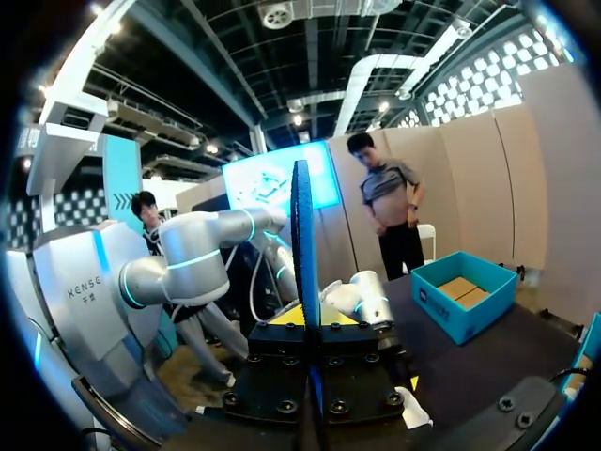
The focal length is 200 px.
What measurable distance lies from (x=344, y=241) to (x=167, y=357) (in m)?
2.586

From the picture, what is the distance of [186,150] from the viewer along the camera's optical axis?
481.7 centimetres

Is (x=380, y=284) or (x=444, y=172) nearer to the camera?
(x=380, y=284)

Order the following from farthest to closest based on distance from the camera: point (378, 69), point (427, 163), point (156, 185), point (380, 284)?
point (378, 69)
point (156, 185)
point (427, 163)
point (380, 284)

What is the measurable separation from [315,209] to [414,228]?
0.926 m

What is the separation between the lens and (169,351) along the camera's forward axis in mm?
1590

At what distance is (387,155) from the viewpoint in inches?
76.01

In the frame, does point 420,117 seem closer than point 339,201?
No

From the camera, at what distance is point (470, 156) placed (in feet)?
5.229

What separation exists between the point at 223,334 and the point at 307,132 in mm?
6829

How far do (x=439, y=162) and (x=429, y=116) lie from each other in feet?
13.584

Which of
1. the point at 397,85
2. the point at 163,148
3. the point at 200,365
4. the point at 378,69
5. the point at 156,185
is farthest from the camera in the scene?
the point at 397,85

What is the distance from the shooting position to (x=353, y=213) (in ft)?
6.766

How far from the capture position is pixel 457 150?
171.6 centimetres

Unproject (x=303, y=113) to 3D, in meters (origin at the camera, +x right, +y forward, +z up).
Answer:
(-0.317, 5.284, 3.597)

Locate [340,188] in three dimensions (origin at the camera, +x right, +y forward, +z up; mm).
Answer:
(274, 2020, 444)

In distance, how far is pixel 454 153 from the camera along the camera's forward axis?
1.764 m

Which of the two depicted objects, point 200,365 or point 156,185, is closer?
point 200,365

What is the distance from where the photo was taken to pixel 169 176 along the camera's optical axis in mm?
5048

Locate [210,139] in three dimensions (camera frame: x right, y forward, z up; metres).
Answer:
(-3.115, 4.923, 2.757)

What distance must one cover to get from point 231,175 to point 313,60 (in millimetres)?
3674

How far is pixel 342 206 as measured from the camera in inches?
80.60

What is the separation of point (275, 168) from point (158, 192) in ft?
8.039
